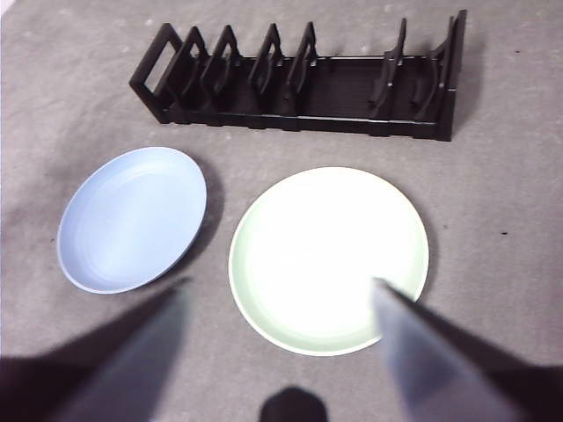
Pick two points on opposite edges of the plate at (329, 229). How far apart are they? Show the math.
True size ~ 19.8 cm
Edge pixels: (259, 331), (394, 187)
Size in the image = sqrt((394 - 259)**2 + (331 - 187)**2) = 197 px
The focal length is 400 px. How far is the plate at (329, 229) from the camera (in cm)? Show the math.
Distance from the camera = focal length * true size / size in the image = 400 * 19.8 / 197 = 40.2 cm
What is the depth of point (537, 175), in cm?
40.0
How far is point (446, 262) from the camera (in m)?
0.38
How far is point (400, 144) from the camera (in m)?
0.46
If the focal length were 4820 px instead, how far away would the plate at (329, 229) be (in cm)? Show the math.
Distance from the camera = focal length * true size / size in the image = 4820 * 19.8 / 197 = 484.4 cm
